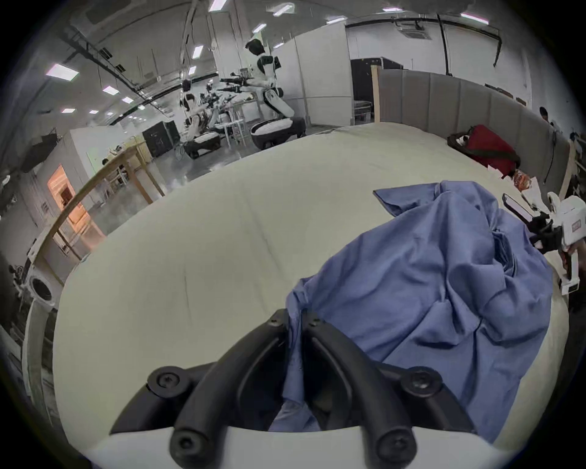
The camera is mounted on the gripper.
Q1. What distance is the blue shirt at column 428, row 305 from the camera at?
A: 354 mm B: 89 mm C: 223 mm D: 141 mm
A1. D

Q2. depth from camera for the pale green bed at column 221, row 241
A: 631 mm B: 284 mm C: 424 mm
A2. B

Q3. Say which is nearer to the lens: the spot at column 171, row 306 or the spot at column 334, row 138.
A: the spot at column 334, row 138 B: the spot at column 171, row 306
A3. B

